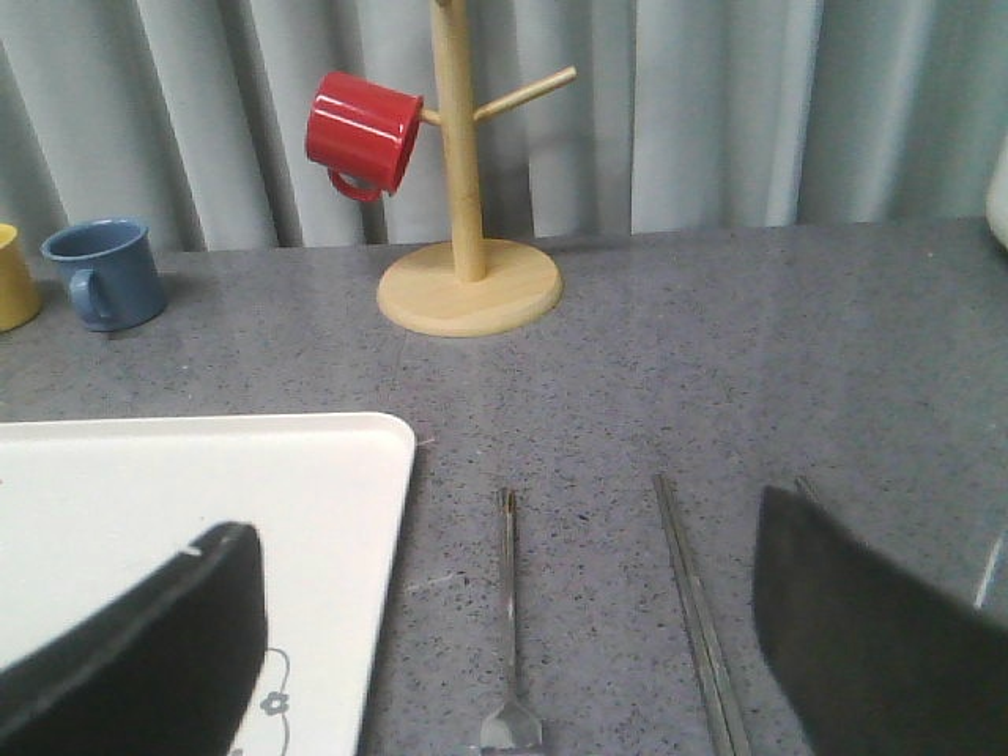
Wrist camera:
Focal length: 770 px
Question: will need to grip the red cup at (363, 122), how wide is it
Use a full sentence.
Answer: The red cup at (363, 122) measures 0.072 m across.

Question: What's the depth to the red cup at (363, 122)? Use a full sentence.
Answer: The red cup at (363, 122) is at a depth of 0.526 m.

Question: Please report the distance between the lens and the wooden stand at (474, 284). Use a full sentence.
Answer: The distance from the camera to the wooden stand at (474, 284) is 0.614 m.

